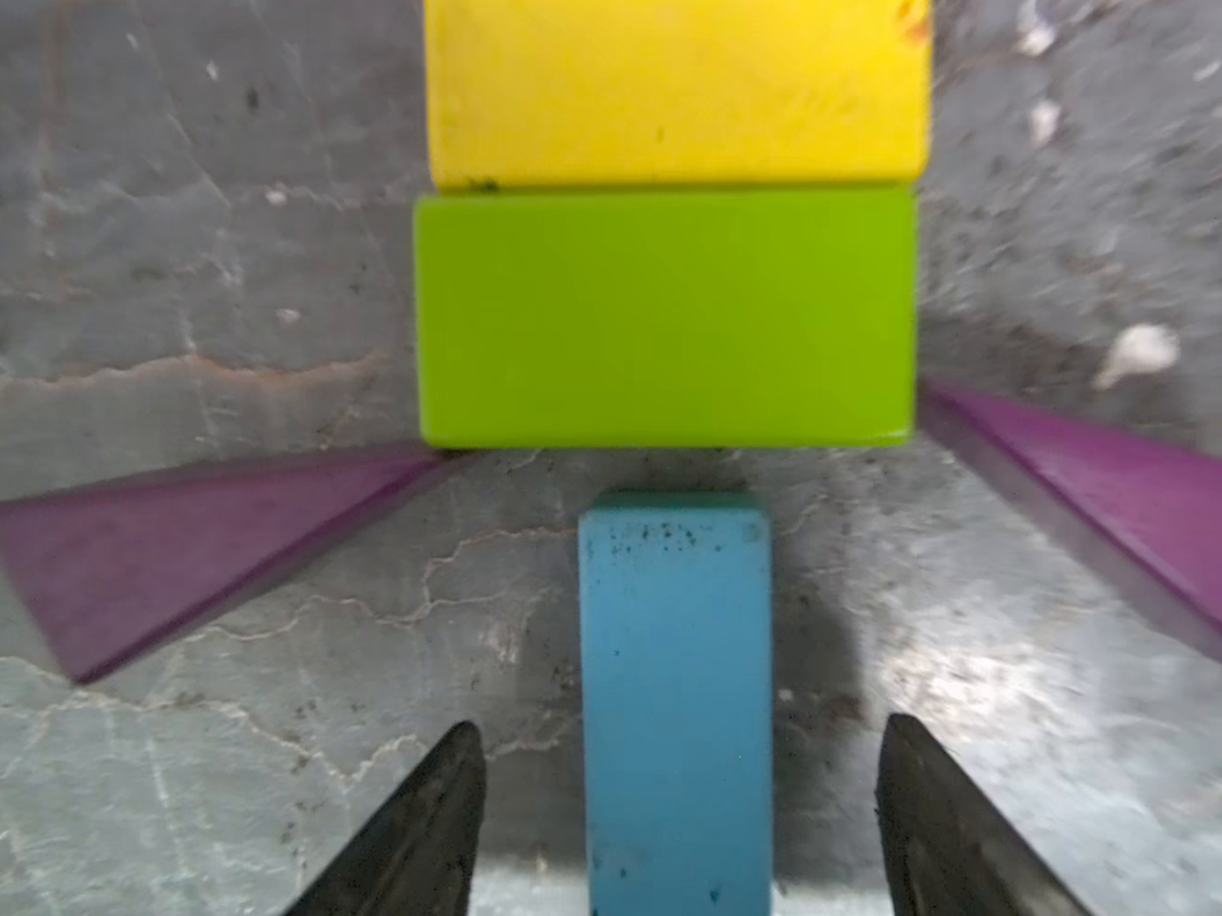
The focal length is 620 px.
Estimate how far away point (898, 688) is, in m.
0.105
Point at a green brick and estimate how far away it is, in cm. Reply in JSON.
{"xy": [660, 320], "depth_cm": 7.3}
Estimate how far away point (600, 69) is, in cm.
7.2
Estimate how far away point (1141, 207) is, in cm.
9.9
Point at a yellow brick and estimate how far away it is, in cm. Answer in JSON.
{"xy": [710, 41], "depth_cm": 7.1}
